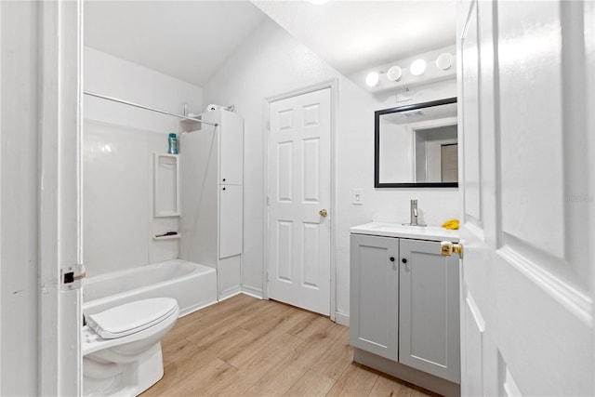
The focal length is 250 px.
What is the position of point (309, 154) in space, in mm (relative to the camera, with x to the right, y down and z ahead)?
(112, -423, 2457)

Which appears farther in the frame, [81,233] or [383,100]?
[383,100]

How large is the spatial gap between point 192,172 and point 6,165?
2631 mm

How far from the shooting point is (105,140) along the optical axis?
2551 millimetres

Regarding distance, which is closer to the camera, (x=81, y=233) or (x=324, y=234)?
(x=81, y=233)

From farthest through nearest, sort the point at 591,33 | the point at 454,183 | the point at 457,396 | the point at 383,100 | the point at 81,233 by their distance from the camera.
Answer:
1. the point at 383,100
2. the point at 454,183
3. the point at 457,396
4. the point at 81,233
5. the point at 591,33

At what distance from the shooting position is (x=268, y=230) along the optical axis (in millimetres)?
2760

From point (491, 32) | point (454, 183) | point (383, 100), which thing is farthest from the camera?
point (383, 100)

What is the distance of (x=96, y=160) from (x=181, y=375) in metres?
2.14

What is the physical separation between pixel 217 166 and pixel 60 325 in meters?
2.33

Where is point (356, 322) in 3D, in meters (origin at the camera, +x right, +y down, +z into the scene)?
(0.40, 0.83, 1.70)

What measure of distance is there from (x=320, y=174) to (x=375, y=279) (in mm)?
1104

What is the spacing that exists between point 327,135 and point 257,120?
0.95 m

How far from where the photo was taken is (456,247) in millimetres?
838

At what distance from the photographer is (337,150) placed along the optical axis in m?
2.28

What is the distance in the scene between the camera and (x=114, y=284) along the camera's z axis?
2.48 m

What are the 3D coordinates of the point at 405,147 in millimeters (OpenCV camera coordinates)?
(823, -389, 1930)

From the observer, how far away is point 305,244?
250cm

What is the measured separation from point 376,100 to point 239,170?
1.67 metres

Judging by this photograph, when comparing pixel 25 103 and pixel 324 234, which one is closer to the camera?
pixel 25 103

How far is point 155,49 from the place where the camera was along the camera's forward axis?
106 inches

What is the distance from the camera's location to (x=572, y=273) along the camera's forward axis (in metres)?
0.26

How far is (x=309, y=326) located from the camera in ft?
7.17
